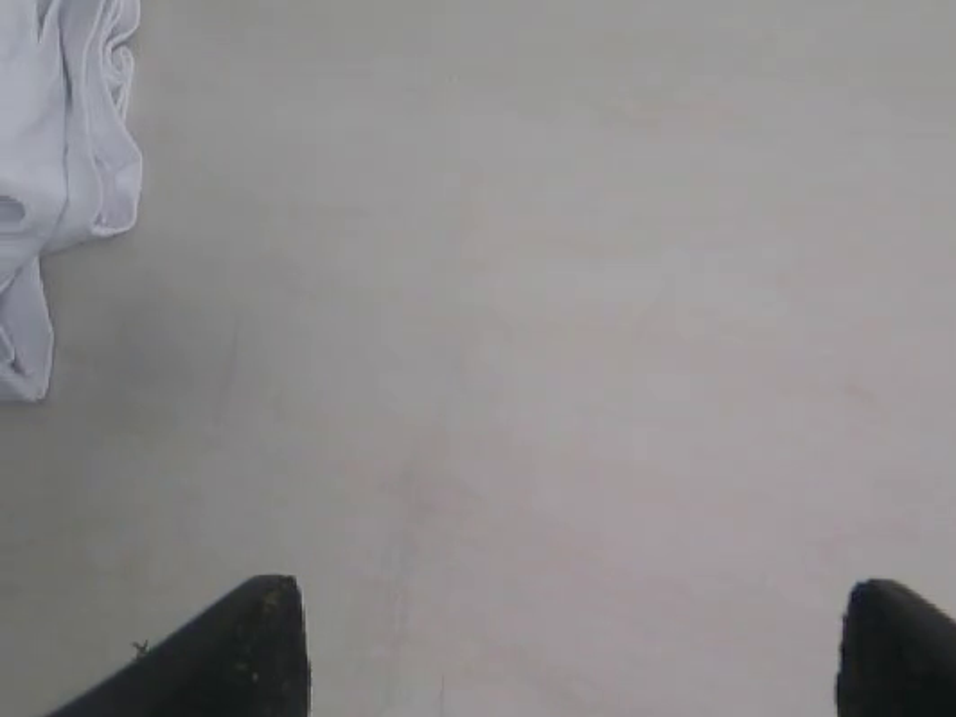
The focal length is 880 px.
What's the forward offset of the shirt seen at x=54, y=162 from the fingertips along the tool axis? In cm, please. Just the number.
27.7
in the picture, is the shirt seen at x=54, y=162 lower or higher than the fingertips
higher
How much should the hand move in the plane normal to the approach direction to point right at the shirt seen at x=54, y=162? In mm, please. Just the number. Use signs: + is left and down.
(208, -35)
